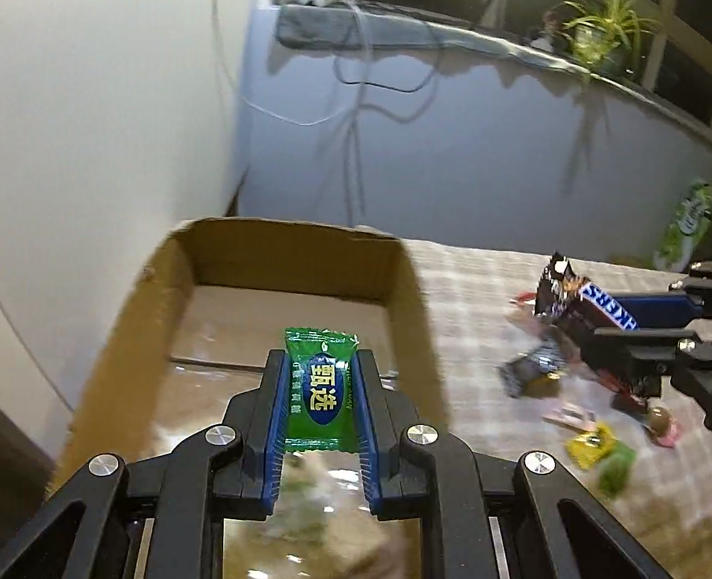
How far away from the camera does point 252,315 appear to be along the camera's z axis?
0.918 feet

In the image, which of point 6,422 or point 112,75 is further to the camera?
point 112,75

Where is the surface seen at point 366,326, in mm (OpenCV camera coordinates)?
(8, 28, 291)

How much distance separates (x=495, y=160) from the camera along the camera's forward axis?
0.733 meters

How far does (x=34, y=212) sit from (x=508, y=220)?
864 millimetres

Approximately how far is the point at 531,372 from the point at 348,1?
0.647 metres

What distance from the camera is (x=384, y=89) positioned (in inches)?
25.15

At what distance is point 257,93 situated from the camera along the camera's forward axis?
634 mm

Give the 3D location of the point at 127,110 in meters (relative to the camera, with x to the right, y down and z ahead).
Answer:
(-0.170, -0.133, 0.230)

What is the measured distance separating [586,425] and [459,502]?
0.834 feet

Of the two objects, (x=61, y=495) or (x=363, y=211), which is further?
(x=363, y=211)

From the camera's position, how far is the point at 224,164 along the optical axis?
0.543 meters

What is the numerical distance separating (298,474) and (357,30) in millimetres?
661

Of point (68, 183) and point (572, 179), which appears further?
point (572, 179)

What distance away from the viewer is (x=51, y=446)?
15.7cm

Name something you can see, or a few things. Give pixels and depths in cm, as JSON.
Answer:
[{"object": "green candy", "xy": [320, 388], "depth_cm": 11.3}, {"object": "cardboard box", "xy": [394, 284], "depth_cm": 28.7}]

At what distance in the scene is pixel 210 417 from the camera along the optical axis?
21.7 cm

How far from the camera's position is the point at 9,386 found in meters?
0.125
